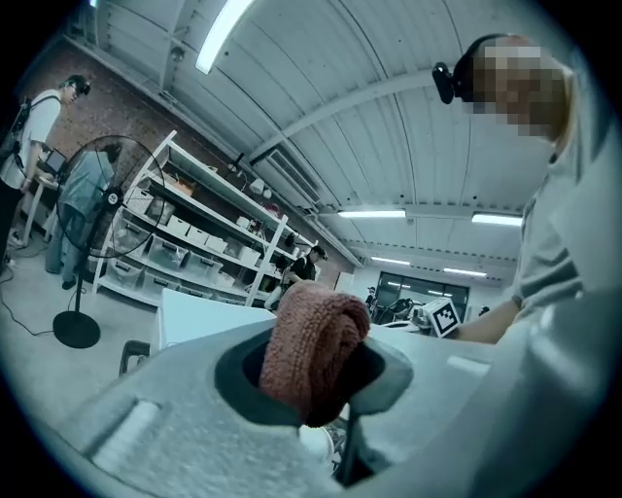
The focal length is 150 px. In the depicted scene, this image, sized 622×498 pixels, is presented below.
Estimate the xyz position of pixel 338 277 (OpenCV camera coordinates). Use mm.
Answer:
(1054, 1273, 5532)

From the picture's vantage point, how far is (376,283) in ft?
18.229

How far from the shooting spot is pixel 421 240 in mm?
3232

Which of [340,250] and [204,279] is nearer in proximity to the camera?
[204,279]

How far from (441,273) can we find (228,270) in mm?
6828

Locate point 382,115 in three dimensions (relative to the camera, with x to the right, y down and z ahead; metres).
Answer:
(0.773, -1.415, 1.189)

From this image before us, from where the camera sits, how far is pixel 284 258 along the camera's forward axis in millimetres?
2445

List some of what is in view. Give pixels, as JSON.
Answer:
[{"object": "cloth", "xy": [311, 349]}]

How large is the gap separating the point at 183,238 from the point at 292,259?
74.31 inches

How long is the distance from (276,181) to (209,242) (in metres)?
1.644

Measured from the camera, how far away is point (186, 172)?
1655 millimetres

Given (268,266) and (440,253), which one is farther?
(440,253)

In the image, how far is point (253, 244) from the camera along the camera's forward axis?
2614 millimetres

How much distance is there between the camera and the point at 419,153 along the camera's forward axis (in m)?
1.401

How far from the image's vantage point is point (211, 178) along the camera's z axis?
5.289ft

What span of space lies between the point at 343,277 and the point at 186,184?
5.322 m

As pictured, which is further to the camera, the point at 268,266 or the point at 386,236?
the point at 386,236

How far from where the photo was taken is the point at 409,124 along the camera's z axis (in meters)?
1.148
